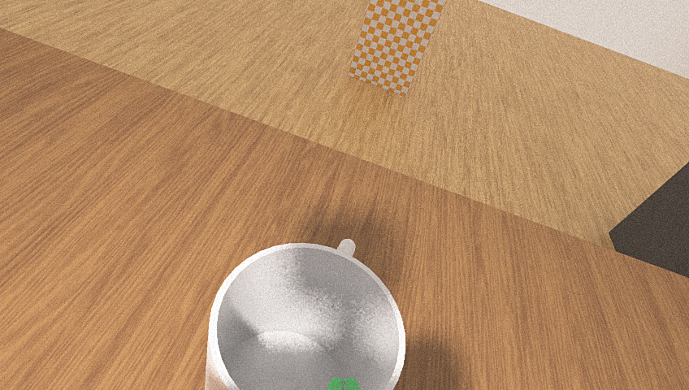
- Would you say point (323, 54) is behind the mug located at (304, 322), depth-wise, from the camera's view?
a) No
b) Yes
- b)
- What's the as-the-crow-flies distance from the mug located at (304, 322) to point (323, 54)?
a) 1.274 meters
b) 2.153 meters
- b)
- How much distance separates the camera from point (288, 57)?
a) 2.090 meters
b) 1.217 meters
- a)
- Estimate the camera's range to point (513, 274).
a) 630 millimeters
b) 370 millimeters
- b)
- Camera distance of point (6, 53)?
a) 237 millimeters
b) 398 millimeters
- b)
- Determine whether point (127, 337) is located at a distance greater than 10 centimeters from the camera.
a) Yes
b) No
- a)
